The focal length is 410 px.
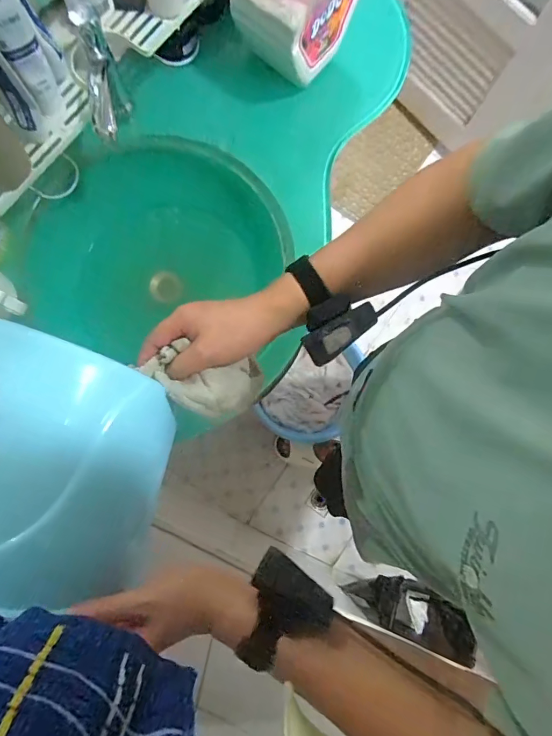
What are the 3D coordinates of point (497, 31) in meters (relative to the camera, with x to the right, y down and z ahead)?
(0.616, -0.941, 1.217)

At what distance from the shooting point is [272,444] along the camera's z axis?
131.6cm

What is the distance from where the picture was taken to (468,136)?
4.929ft

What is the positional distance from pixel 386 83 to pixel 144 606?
2.820 feet

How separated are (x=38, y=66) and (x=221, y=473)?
3.588ft

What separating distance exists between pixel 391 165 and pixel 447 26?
1.368 ft

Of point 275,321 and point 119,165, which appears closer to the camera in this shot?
point 275,321

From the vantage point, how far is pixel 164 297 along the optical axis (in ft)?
2.307

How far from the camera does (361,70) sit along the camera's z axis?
0.727 metres

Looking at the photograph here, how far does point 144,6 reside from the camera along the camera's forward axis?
570 mm

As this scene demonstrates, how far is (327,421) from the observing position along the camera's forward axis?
131.2 centimetres

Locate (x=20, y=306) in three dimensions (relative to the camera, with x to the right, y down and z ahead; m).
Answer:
(-0.326, -0.076, 0.497)

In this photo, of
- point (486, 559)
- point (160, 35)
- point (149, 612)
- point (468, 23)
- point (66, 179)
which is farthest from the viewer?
point (468, 23)

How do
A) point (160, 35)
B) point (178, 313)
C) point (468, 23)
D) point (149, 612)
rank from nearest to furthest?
point (149, 612), point (178, 313), point (160, 35), point (468, 23)

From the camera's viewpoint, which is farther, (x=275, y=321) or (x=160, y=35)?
(x=160, y=35)

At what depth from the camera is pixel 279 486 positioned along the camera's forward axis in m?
1.349

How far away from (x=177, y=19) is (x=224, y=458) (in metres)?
1.066

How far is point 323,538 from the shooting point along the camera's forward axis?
1378 mm

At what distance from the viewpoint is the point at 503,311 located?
0.831ft

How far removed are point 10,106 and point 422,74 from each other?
1392 millimetres

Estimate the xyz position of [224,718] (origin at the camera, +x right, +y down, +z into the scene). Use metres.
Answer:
(-0.049, 0.330, 0.371)

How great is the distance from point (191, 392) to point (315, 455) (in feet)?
3.270

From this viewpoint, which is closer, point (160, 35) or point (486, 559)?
point (486, 559)
